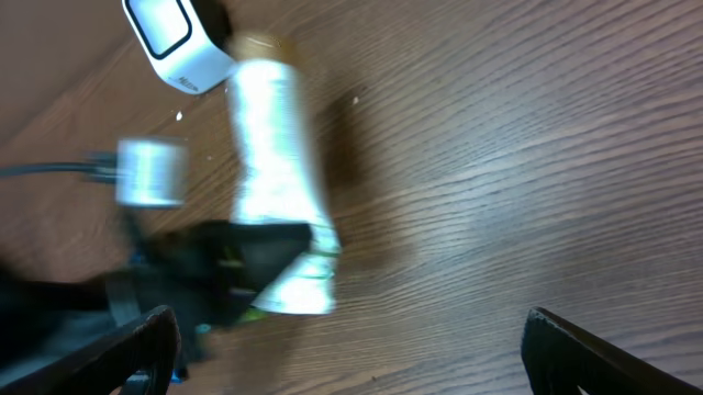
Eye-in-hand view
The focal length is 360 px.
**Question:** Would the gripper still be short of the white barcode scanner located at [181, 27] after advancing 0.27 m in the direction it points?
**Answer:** yes

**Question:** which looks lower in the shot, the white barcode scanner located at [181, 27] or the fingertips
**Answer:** the fingertips

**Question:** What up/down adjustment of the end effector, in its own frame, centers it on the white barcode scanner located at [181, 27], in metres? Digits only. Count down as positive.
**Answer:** -0.078

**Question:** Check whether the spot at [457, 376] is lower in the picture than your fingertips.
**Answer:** yes

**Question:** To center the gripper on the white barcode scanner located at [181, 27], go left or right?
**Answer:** left

